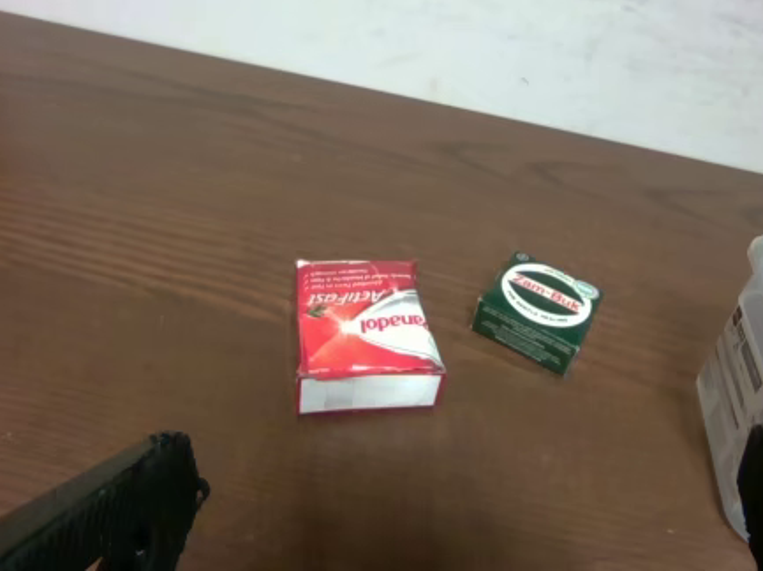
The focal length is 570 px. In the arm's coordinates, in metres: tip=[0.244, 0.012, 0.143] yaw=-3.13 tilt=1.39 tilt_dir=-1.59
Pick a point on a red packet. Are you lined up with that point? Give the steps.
Red packet: at (370, 367)
Spot straight below the gripper: below the picture
Error right in the picture ~ -0.016 m
Error up in the picture ~ 0.126 m
Picture right, in the arm's axes = (cos(yaw), sin(yaw)) = (cos(-3.13), sin(-3.13)) = (-1.000, -0.012)
Picture up, in the arm's axes = (-sin(yaw), cos(yaw)) = (0.012, -1.000)
Move = error right * picture right + error up * picture up = -0.016 * (-1.000, -0.012) + 0.126 * (0.012, -1.000) = (0.018, -0.126) m
New position = tip + move = (0.244, 0.012) + (0.018, -0.126) = (0.262, -0.114) m
Length of the move = sqrt(0.018**2 + (-0.126)**2) = 0.127 m
Lined up (within 0.02 m)? 0.127 >= 0.02, so no
